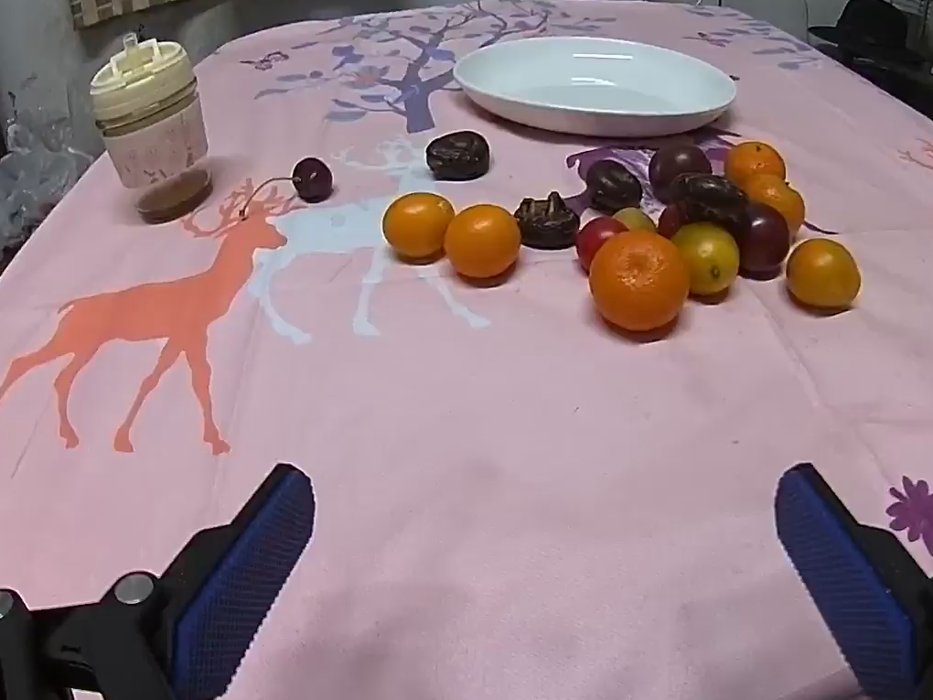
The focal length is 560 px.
**Question:** the large orange at pixel 638,271 broader than 0.083 m
True or false?
**Answer:** false

**Question:** Measured side to side, is the smaller orange at pixel 481,242 larger than 0.021 m? True or false?
**Answer:** true

**Question:** What is the distance between the jar at pixel 145,93 and the large orange at pixel 638,271, measured point to point (m)? Round it.
**Answer:** The segment joining the jar at pixel 145,93 and the large orange at pixel 638,271 has a length of 0.33 m.

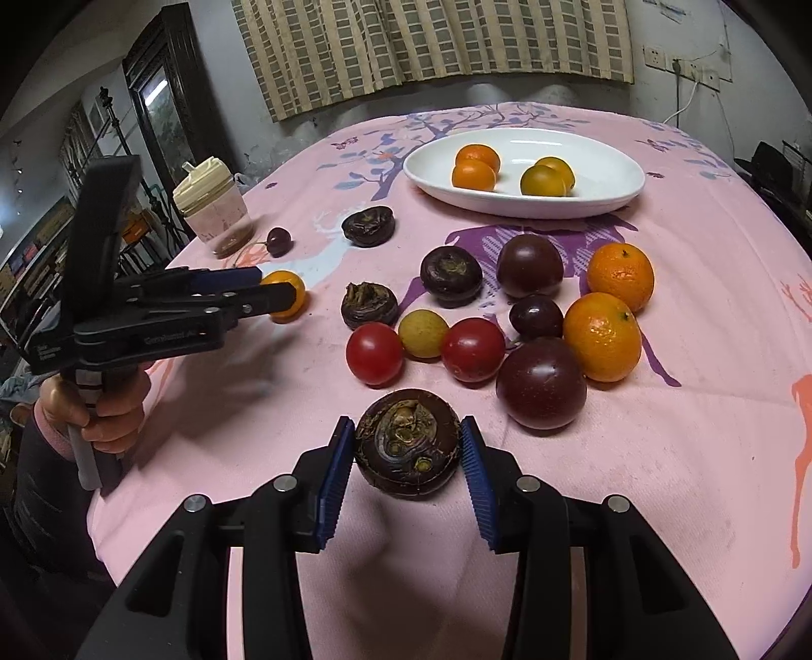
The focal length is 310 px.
**Question:** the red tomato at pixel 373,347 broader than 0.05 m
True or false?
**Answer:** false

**Question:** What is the distance between the smaller orange fruit at pixel 618,269 and the white plate at pixel 610,179, measured point to point (m)? Round it.
**Answer:** The segment joining the smaller orange fruit at pixel 618,269 and the white plate at pixel 610,179 has a length of 0.20 m.

